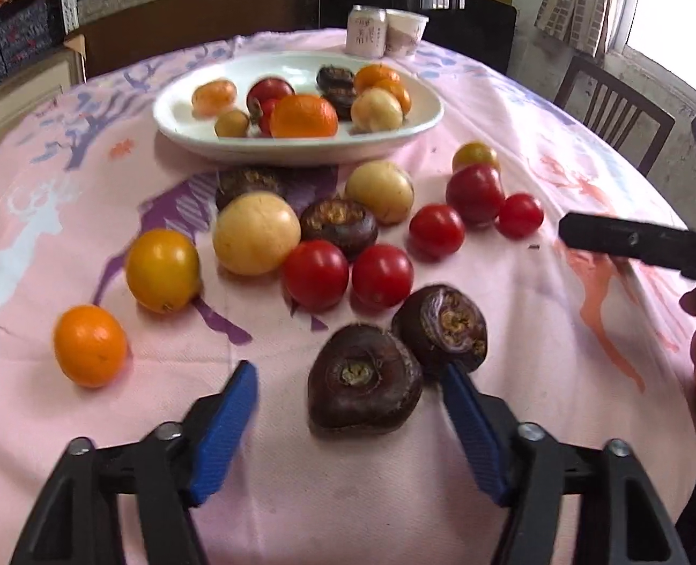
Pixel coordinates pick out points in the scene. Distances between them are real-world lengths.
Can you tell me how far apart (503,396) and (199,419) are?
0.121m

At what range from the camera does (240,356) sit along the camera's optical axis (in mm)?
135

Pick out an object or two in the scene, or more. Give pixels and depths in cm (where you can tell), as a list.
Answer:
- white oval plate (300, 152): 18.4 cm
- wooden chair (616, 108)

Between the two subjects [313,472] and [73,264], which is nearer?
[313,472]

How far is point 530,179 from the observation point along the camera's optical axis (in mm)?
239

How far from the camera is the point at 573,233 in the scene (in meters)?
0.132

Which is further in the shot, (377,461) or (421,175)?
(421,175)

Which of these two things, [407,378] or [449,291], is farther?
[449,291]

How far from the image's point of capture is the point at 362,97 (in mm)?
223

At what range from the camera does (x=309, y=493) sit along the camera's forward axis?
10.2 centimetres

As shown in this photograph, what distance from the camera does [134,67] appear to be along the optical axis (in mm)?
419

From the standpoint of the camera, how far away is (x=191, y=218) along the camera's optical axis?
0.613 ft

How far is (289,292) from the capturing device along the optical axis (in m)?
0.147

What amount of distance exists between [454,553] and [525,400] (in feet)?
0.242

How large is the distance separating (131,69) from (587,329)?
0.733 m

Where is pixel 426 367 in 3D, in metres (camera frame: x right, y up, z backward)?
(0.031, -0.034, -0.125)

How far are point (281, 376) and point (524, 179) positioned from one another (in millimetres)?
242

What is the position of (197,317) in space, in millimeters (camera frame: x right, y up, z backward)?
(-72, -17, -146)
